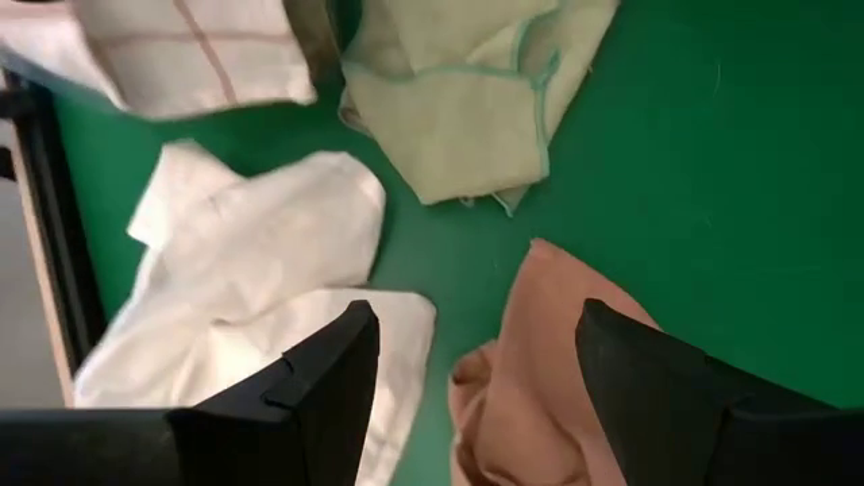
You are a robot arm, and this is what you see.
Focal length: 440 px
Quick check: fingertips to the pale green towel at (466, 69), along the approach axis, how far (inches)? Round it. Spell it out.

nine inches

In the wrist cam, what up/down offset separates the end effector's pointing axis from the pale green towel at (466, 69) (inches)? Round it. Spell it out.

up three inches

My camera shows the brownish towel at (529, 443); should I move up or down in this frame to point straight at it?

down

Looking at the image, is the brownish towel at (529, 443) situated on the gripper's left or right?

right

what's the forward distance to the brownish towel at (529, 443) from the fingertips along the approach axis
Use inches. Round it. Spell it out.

five inches

